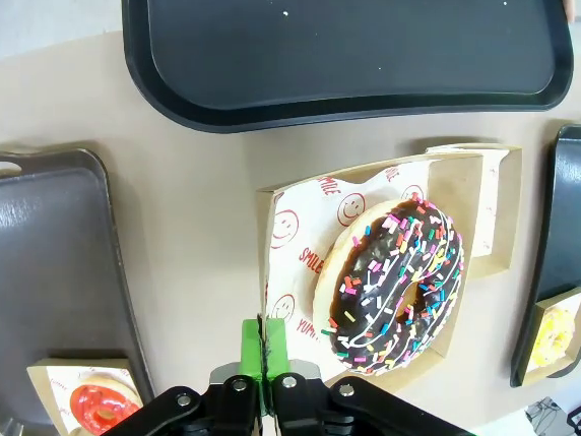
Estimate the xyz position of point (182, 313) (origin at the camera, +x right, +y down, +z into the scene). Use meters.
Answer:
(-0.112, 0.099, 0.362)

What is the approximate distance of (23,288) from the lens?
12.68 inches

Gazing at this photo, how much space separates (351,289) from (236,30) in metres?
0.24

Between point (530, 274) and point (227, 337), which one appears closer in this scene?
point (227, 337)

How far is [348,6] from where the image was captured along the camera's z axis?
11.51 inches

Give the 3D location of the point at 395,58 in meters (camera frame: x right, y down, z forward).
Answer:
(0.099, -0.149, 0.313)

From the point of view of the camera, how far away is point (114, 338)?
1.155 feet

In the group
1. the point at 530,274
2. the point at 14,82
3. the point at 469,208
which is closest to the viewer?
the point at 469,208

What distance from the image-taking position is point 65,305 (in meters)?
0.34

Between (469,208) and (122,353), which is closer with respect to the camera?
(469,208)

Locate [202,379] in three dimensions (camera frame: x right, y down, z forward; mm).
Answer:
(-100, 186, 388)

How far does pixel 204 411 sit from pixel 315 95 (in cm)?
28.0

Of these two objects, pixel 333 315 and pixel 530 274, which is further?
pixel 530 274

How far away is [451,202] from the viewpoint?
193 mm

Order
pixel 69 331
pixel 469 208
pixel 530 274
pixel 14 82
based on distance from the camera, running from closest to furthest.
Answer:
pixel 469 208 → pixel 14 82 → pixel 69 331 → pixel 530 274

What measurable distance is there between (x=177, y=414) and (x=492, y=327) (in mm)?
483

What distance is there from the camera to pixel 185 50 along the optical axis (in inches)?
11.24

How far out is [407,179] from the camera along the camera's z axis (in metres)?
0.17

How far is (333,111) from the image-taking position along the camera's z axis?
0.31 m

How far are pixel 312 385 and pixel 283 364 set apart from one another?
0.01 metres

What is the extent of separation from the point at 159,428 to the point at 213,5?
0.31 meters

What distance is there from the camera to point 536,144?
1.244 ft

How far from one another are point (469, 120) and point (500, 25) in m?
0.11
